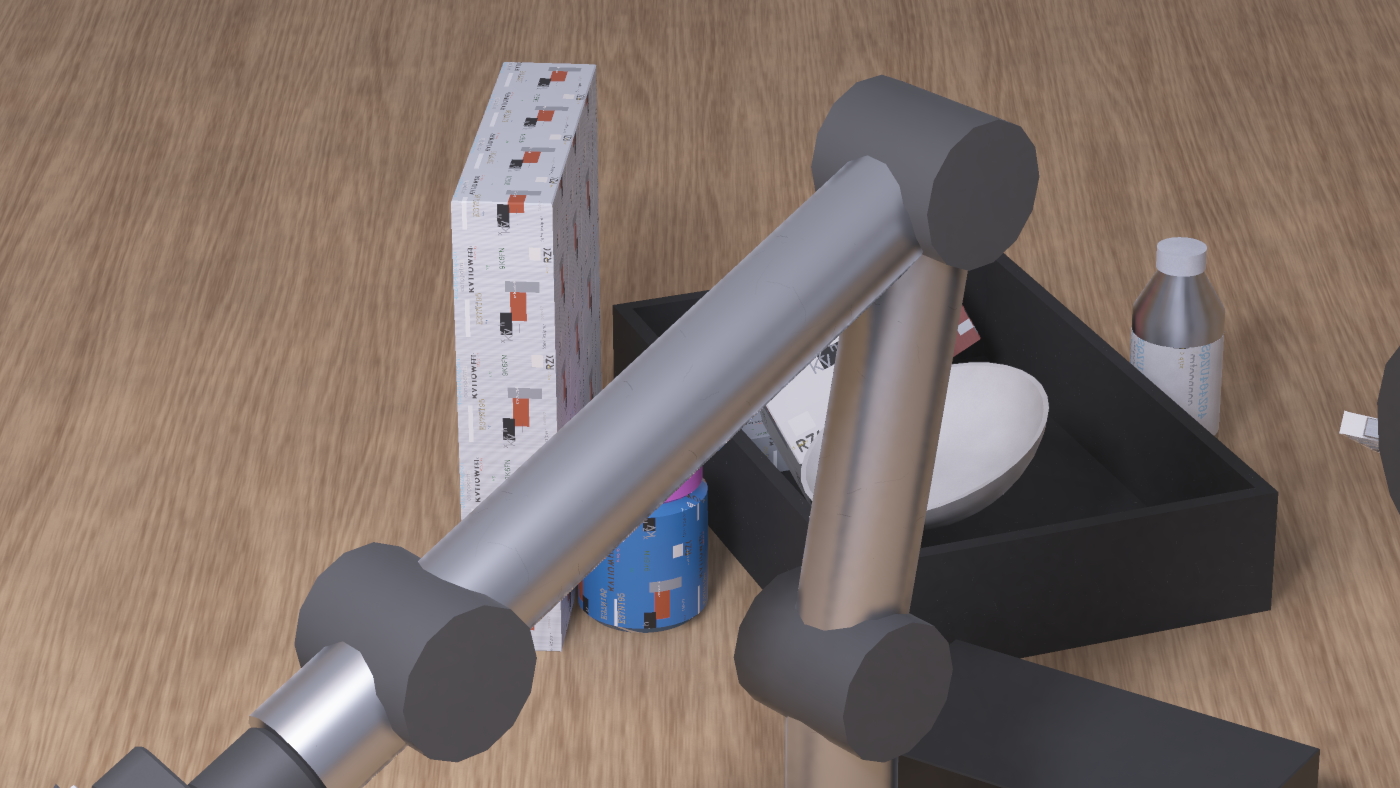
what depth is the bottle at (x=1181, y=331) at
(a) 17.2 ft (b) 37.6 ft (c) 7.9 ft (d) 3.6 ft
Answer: c
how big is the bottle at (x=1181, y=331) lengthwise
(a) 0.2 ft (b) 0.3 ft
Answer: b
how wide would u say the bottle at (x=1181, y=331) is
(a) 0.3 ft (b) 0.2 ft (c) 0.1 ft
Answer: b
